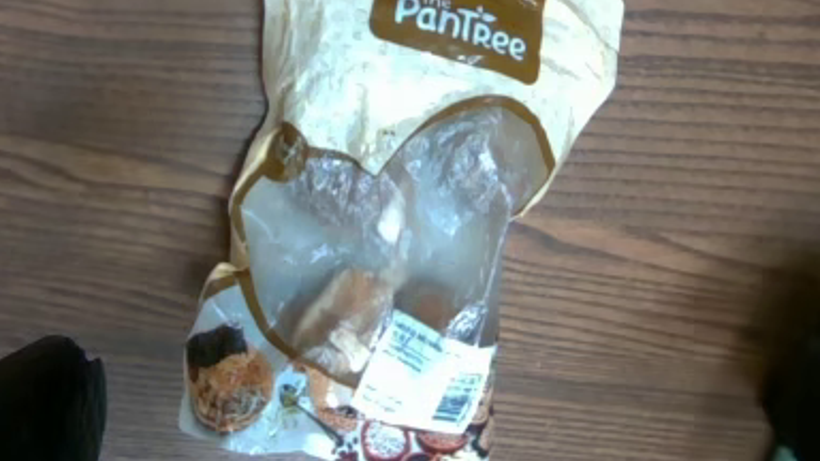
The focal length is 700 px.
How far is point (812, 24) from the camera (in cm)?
33.9
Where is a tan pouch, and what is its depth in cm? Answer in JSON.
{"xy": [443, 39], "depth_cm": 26.1}
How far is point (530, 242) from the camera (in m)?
0.311
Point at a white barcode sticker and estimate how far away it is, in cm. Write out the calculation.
Location: (428, 370)
Opposite edges: (369, 359), (477, 399)
Apparent span = √((477 − 369)² + (399 − 359)²) = 115 px
Physical span ≈ 4.5 cm
Depth = focal length × physical span / apparent span = 700 × 4.5 / 115 = 27.4 cm
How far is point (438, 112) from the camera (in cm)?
25.8
